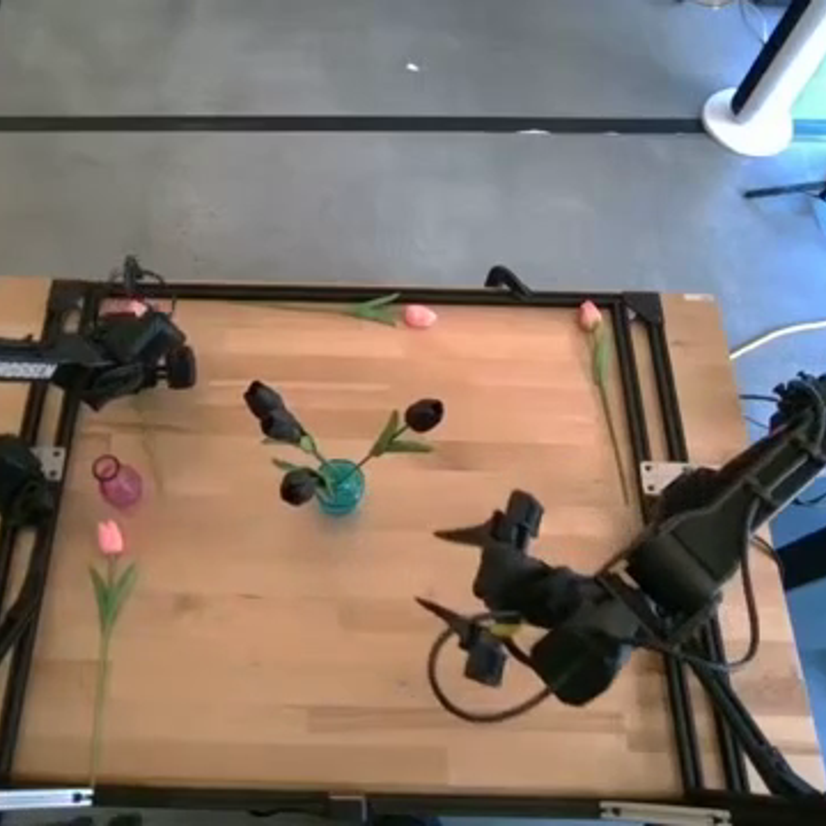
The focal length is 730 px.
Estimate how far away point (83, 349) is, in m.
0.88
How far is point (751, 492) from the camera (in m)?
0.61
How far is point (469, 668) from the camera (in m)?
0.65
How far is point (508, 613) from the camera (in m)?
0.61
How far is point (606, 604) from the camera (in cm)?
59.4
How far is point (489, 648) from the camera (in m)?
0.65
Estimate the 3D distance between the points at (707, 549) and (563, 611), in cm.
12.9
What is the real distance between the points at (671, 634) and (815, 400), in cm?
25.4
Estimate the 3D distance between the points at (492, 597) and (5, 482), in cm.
62.0
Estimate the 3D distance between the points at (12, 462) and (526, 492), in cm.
61.8
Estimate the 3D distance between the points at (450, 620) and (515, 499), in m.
0.13
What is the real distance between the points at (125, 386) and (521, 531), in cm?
53.8
